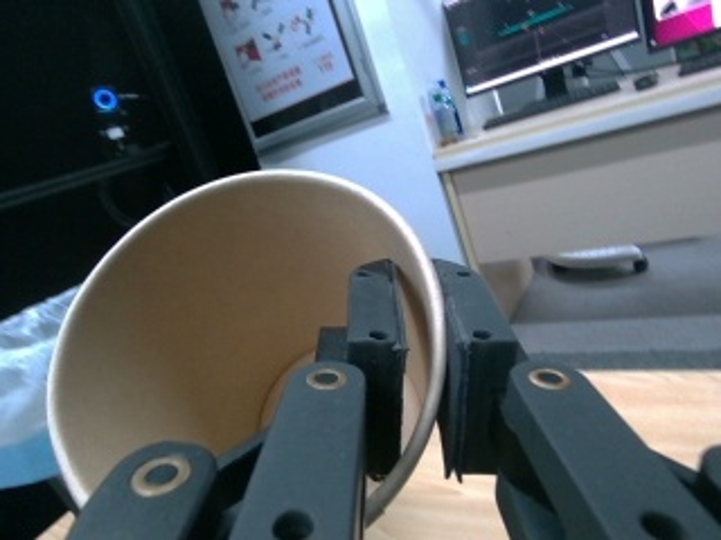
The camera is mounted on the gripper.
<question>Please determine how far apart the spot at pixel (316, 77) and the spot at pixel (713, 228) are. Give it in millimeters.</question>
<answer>Looks like 1270 mm.</answer>
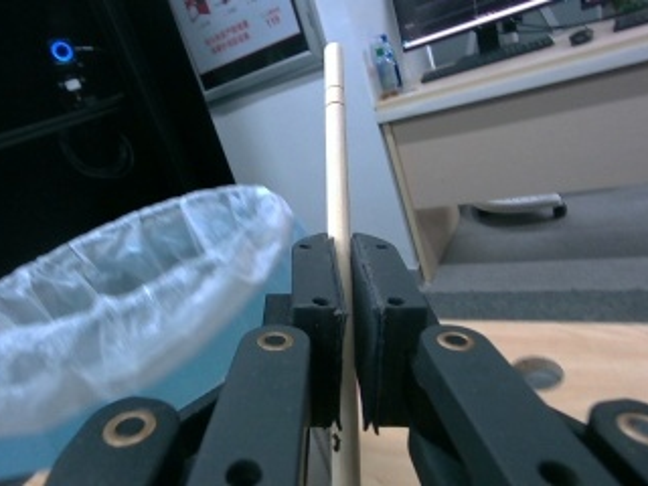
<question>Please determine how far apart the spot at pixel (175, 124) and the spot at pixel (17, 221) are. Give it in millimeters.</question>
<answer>Looks like 622 mm.</answer>
